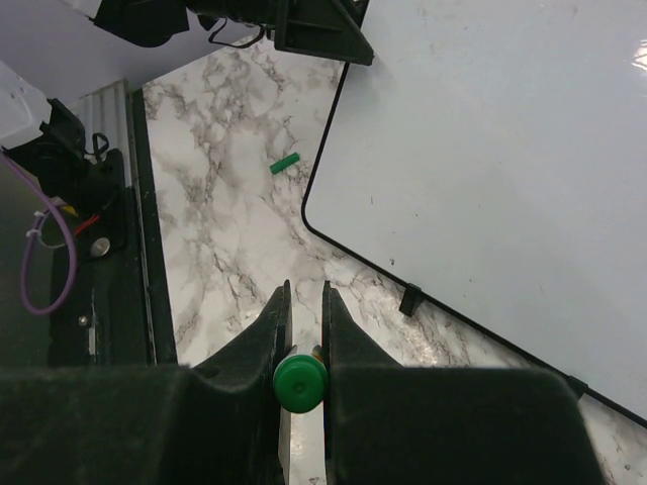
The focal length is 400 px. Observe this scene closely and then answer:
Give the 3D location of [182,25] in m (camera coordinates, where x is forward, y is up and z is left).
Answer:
(0.381, 0.212, 0.139)

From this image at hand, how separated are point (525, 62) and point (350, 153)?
0.168m

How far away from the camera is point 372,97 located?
1.231 ft

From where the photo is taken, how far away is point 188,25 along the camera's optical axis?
382 mm

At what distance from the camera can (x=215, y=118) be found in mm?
611

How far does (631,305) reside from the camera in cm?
27.7

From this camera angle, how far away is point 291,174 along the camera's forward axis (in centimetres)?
51.7

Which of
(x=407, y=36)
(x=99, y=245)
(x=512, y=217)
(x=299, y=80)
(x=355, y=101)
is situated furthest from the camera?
(x=299, y=80)

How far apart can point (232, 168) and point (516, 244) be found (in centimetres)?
38.0

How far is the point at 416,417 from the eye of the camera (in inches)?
1.43

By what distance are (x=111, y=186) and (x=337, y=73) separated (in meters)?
0.367

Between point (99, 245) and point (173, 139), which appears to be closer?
point (99, 245)

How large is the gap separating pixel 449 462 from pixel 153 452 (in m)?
0.025

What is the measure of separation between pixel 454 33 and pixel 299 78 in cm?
33.0

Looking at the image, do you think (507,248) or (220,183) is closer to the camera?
(507,248)

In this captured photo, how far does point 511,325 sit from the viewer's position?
32.7cm

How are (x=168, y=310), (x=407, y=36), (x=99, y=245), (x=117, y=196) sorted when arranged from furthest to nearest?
(x=117, y=196) > (x=99, y=245) > (x=168, y=310) > (x=407, y=36)

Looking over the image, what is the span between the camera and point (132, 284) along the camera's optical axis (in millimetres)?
492

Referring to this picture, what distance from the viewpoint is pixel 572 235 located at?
11.52 inches

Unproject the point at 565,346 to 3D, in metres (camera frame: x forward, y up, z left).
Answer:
(0.304, -0.079, -0.185)

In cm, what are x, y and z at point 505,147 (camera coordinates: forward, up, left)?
(31.2, 7.7, -14.2)

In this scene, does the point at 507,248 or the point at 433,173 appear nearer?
the point at 507,248

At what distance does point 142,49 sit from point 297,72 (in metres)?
0.305
